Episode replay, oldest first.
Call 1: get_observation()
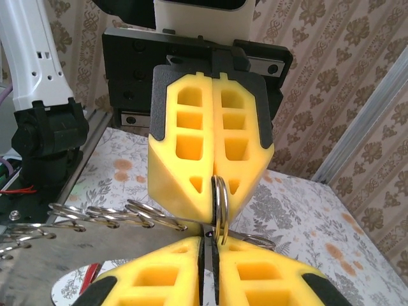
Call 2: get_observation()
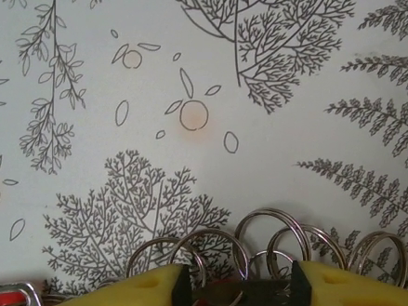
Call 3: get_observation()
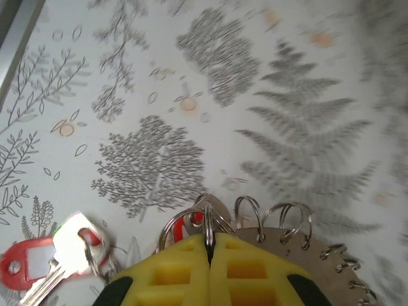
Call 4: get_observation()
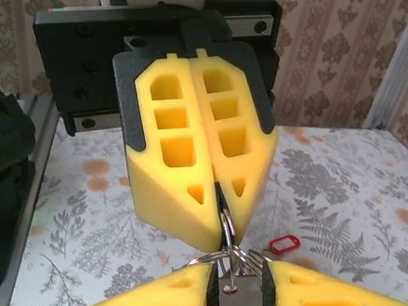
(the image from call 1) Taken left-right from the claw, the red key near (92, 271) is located 14.7cm to the left.
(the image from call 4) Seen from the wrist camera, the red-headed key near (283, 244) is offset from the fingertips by 6.2cm to the right.
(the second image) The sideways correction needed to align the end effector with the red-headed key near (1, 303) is 7.6cm to the left.
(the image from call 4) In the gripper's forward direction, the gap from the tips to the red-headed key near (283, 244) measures 30.5cm.
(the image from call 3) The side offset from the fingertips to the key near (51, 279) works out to 7.6cm to the left.
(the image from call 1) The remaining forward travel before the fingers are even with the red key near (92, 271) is 15.7cm.
